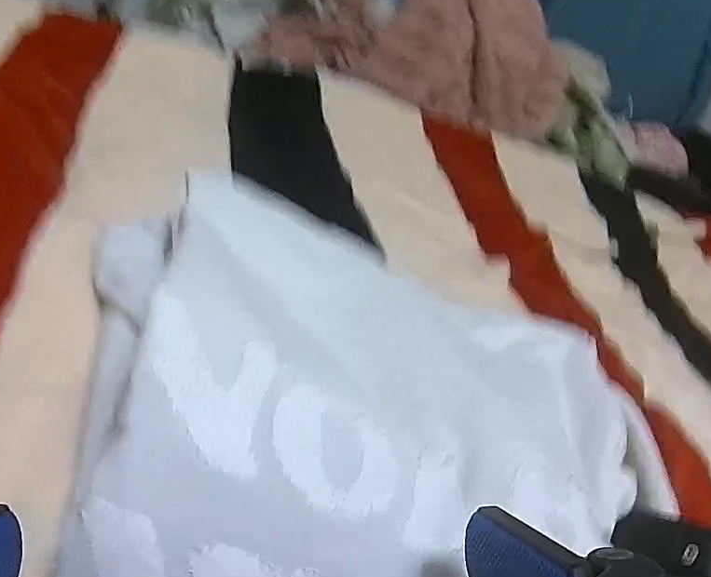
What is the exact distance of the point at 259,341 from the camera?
0.189m

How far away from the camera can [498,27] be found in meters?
1.249

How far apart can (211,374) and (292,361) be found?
0.028 meters

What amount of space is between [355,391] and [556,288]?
34.7cm

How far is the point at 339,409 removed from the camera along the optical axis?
18.5 cm

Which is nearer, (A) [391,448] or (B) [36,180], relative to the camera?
(A) [391,448]

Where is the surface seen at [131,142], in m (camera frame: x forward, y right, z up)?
(0.447, -0.149, 0.101)

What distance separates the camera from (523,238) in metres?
0.571

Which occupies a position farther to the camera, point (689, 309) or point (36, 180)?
point (689, 309)

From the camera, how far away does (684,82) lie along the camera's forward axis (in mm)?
2009

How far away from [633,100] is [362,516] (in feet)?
6.991

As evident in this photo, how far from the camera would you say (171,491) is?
5.94 inches

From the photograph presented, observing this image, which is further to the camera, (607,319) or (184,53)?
(184,53)

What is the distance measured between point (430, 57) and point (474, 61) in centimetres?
11.2

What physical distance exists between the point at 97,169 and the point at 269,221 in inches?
6.30

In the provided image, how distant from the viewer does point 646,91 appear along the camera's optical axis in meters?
1.991

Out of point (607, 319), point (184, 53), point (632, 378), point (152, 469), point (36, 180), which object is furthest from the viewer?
point (184, 53)

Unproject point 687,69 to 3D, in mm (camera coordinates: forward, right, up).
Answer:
(1984, 1088, 714)

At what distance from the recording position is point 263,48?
123.9 centimetres

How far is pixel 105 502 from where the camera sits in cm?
14.5

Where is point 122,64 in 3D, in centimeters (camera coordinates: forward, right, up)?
(56.1, -19.7, 20.0)

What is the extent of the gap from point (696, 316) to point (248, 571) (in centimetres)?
61.0

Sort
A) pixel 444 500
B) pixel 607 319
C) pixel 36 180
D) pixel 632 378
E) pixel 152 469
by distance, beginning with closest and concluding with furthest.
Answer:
pixel 152 469
pixel 444 500
pixel 36 180
pixel 632 378
pixel 607 319
